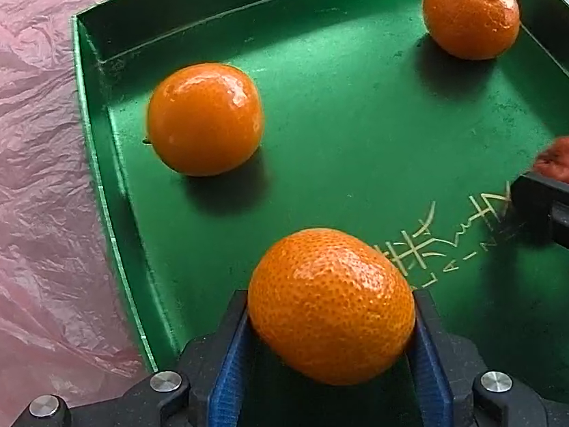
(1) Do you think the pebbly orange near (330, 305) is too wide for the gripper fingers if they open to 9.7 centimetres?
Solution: nope
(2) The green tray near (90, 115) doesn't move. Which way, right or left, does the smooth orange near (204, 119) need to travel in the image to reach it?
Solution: left
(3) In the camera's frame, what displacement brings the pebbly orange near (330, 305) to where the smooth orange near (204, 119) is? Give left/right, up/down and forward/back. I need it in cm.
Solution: left 4.0 centimetres / up 4.8 centimetres / forward 3.7 centimetres
